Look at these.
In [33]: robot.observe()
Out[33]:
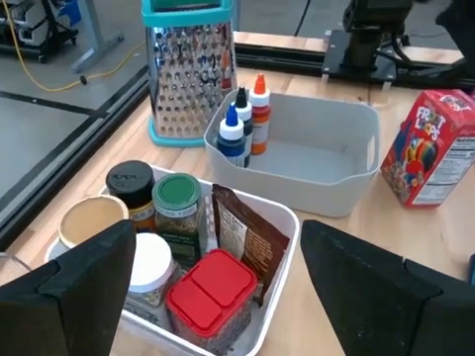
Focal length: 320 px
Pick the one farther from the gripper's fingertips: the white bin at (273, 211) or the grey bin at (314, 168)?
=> grey bin
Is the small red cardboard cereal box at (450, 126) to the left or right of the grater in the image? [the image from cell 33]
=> right
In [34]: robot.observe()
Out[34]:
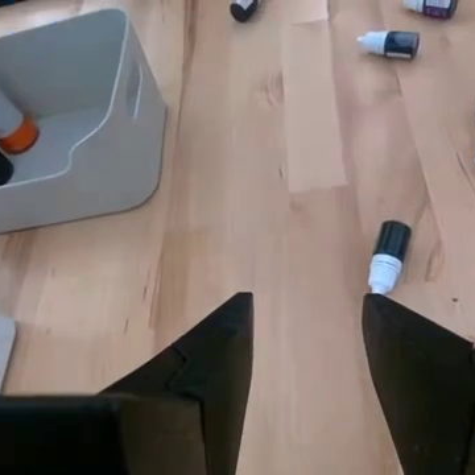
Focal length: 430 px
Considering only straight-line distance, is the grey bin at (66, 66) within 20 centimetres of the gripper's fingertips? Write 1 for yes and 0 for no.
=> 0
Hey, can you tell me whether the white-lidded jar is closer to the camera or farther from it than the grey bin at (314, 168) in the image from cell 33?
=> closer
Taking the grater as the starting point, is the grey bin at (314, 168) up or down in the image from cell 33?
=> down
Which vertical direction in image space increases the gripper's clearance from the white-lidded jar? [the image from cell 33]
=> up
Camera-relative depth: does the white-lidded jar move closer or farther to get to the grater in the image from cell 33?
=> farther
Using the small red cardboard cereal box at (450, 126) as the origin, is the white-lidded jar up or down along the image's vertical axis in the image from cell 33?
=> down
